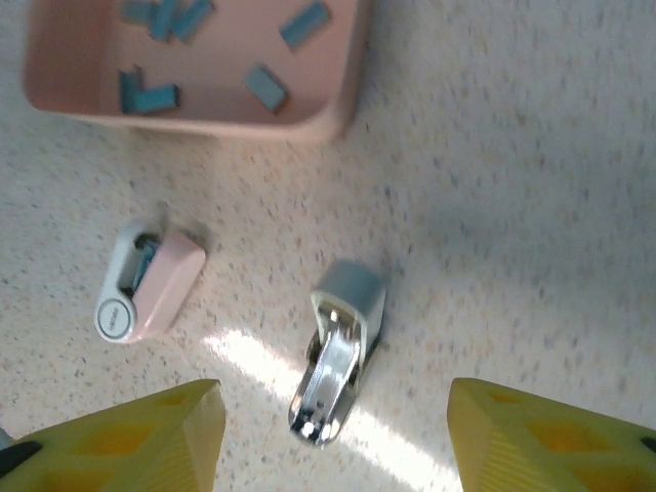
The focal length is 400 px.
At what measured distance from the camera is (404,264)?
192mm

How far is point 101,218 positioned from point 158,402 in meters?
0.208

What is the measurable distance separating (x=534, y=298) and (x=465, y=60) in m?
0.113

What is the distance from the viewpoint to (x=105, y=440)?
2.76 inches

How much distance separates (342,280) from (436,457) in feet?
0.364

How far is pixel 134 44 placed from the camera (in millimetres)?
241

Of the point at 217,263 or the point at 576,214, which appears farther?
the point at 217,263

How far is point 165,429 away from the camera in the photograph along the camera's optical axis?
0.067m

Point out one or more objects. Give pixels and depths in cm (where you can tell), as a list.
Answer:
- stapler [337,349]
- tray [345,98]: 17.2 cm

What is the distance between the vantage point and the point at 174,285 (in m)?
0.208

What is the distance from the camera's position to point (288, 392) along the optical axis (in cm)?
20.8

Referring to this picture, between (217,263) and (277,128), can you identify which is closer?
(277,128)

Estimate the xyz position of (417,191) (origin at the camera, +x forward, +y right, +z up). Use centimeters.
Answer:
(19.1, 4.2, 2.8)

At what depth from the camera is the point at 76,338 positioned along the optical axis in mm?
252

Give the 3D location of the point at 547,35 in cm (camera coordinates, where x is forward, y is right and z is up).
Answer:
(17.6, 9.7, 9.5)

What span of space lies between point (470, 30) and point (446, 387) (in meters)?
0.167

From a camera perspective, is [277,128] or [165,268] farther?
[165,268]

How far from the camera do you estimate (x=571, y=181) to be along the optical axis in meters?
0.171
